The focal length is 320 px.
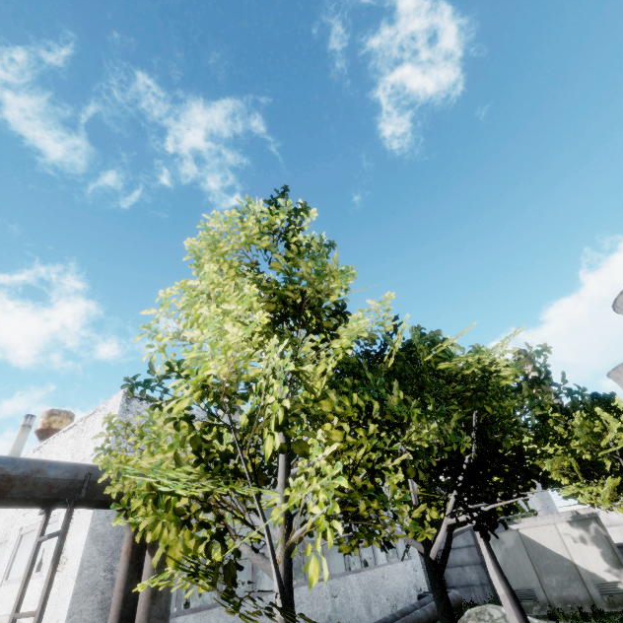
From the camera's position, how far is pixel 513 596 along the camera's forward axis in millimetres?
9530

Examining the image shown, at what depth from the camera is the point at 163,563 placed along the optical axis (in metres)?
6.13

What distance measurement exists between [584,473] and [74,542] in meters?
19.8

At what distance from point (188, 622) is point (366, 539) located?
7.25 metres

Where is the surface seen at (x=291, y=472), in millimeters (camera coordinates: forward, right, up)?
(4462, -288, -2285)

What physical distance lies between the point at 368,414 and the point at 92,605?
749 cm

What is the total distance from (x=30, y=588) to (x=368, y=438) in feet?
31.4

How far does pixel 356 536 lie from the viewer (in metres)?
4.04

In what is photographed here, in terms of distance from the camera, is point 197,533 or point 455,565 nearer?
point 455,565

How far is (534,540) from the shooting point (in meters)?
15.7

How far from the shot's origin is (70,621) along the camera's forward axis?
629 centimetres

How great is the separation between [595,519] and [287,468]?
1861 cm

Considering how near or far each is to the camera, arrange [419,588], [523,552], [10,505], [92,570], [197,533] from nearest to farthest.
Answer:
[10,505] < [92,570] < [523,552] < [419,588] < [197,533]

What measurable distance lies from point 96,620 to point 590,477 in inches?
899

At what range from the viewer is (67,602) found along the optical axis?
6442mm

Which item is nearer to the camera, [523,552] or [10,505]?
[10,505]

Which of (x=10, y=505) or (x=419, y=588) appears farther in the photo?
(x=419, y=588)

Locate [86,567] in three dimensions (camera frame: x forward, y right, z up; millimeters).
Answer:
(6838, -4901, -5568)

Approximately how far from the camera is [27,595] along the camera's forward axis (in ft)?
24.7

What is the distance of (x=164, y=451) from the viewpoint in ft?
15.3

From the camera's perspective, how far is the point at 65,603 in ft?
21.2

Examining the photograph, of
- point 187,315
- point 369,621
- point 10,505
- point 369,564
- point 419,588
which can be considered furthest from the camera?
point 369,564

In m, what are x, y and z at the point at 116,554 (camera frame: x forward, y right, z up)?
(7.36, -4.56, -5.69)
